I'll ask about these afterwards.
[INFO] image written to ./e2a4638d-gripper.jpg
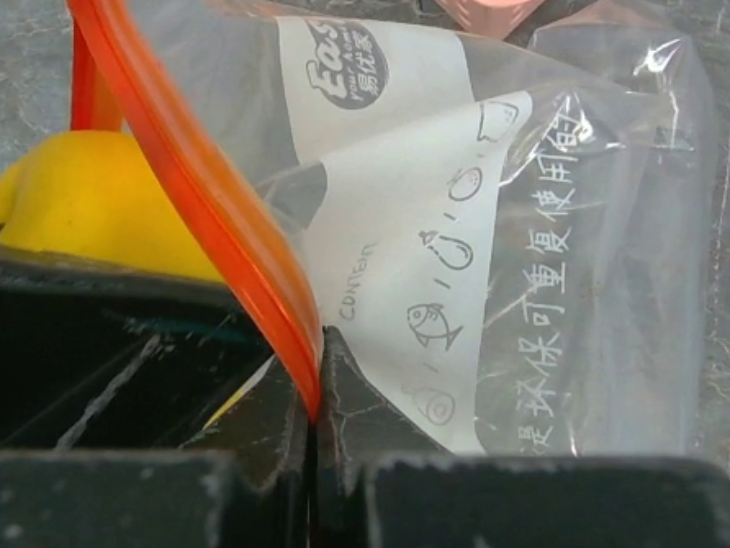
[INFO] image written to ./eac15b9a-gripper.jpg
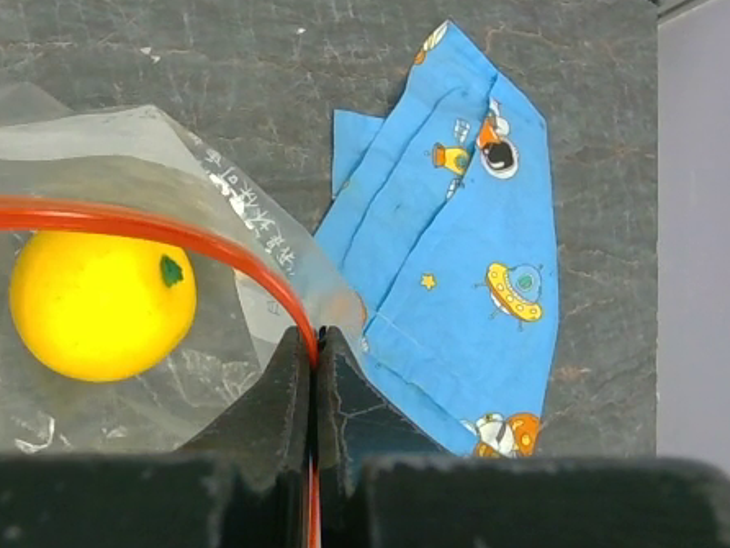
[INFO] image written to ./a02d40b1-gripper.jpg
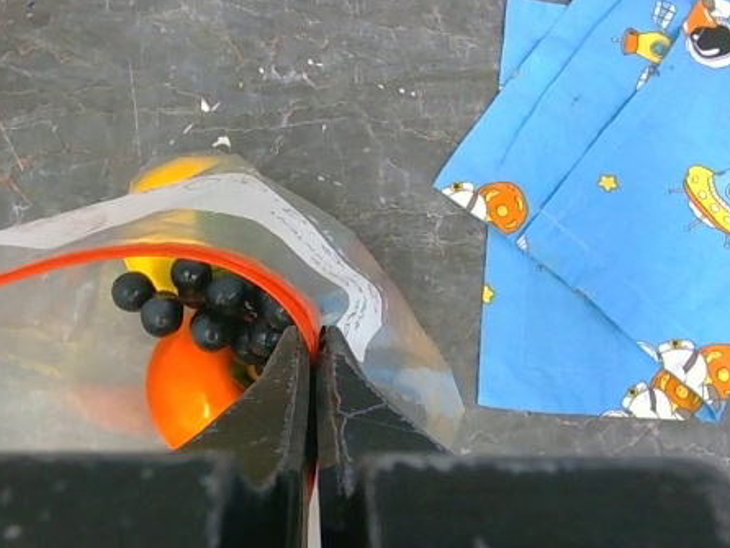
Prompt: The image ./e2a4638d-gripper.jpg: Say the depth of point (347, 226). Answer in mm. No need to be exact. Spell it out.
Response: One hundred eighty-nine millimetres

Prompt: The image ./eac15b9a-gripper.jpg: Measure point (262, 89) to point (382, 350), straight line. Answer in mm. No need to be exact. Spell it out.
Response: One hundred ninety-three millimetres

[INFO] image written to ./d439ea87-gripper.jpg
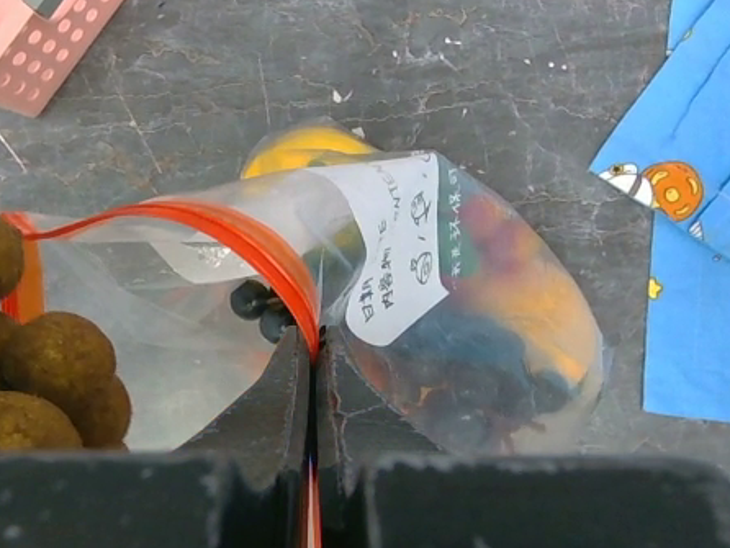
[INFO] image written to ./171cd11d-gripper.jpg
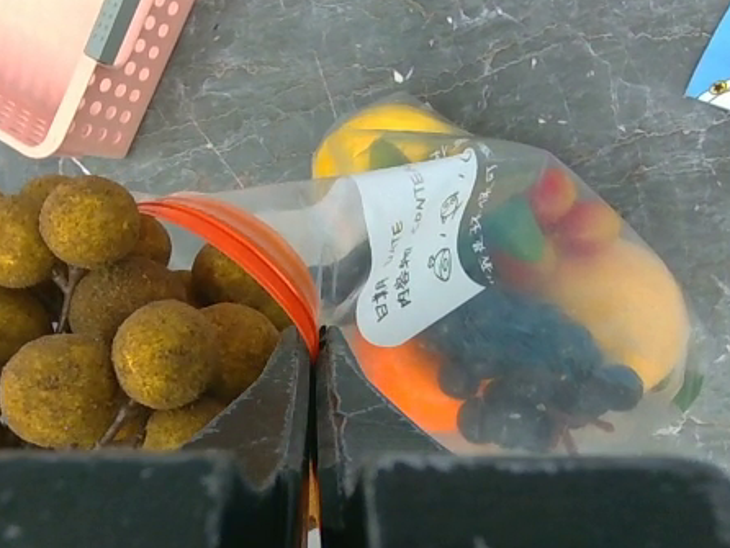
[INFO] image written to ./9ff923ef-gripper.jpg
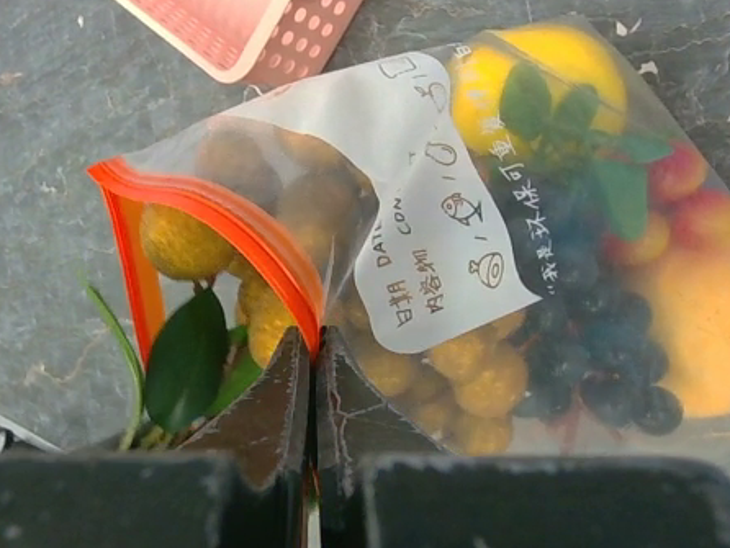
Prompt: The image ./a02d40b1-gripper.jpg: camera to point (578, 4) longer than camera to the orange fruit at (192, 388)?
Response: Yes

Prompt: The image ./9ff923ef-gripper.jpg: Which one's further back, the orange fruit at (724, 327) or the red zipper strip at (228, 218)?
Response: The orange fruit

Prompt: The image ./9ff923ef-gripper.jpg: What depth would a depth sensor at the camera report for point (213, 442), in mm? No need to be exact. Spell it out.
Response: Eighty-one millimetres

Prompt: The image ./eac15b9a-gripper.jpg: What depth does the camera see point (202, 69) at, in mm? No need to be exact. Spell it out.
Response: Three hundred ninety-eight millimetres

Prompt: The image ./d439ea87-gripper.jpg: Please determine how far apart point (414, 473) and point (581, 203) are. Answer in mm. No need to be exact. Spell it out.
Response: Three hundred sixty millimetres

